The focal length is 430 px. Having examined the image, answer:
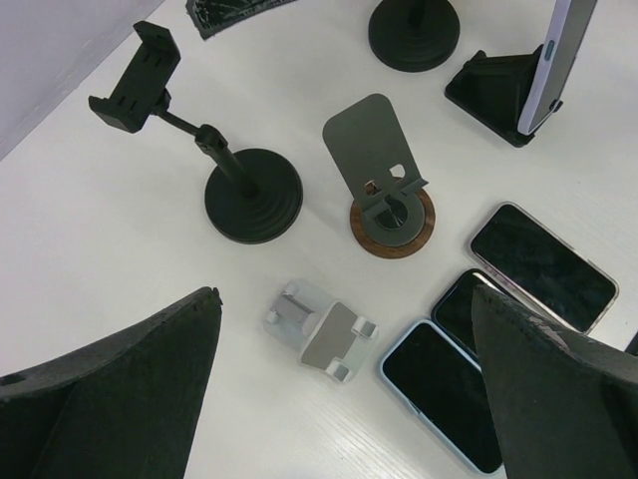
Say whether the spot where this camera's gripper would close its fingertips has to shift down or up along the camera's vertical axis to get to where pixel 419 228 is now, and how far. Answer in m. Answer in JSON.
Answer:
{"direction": "up", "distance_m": 0.031}

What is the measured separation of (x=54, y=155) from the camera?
0.556 m

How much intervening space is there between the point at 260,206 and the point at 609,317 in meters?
0.387

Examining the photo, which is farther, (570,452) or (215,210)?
(215,210)

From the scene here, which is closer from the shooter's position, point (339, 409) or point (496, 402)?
point (496, 402)

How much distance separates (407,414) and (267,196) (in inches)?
10.77

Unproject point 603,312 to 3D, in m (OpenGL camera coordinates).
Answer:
(0.289, -0.074, -0.414)

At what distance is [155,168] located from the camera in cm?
53.2

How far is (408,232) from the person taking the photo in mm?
461

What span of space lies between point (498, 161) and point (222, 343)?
1.202 ft

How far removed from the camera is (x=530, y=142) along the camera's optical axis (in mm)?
476

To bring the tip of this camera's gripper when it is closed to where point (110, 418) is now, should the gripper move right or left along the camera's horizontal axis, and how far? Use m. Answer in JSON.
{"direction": "left", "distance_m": 0.048}

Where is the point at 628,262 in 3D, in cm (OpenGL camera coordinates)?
(32.7, -2.5, -43.0)

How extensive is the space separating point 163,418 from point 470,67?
48.6cm

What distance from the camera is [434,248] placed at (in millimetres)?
462

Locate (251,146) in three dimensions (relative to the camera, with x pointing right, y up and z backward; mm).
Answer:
(-79, 111, -522)

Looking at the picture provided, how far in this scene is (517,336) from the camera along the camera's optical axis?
10.3 cm

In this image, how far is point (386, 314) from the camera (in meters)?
0.452

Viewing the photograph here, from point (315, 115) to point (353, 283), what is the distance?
20.9 centimetres

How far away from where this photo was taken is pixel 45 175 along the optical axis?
1.806 feet

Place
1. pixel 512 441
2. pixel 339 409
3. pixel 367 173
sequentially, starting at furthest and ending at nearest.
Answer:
pixel 339 409
pixel 367 173
pixel 512 441

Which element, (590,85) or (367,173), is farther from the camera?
(590,85)

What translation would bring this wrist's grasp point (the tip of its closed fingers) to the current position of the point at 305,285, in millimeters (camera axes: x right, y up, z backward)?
(-23, -31, -318)

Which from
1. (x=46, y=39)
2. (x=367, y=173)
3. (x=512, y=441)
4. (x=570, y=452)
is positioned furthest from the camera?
(x=46, y=39)

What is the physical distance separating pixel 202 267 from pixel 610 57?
1.770 feet

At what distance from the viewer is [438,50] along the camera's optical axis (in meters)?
0.508

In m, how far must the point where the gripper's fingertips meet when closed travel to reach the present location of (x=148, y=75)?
0.243
